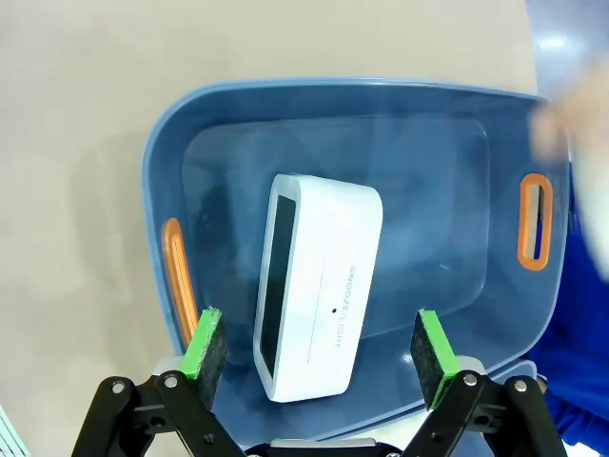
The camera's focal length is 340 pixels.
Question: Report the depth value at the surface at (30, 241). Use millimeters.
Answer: Roughly 200 millimeters from the viewpoint.

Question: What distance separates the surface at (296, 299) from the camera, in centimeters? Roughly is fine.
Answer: It's about 17 centimeters away.

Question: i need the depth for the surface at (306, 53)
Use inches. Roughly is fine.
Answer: Maybe 9 inches.

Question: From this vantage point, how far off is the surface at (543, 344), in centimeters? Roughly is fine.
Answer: Depth: 41 centimeters.

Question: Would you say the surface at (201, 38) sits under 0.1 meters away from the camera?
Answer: No.

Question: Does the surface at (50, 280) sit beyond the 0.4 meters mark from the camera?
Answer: No.

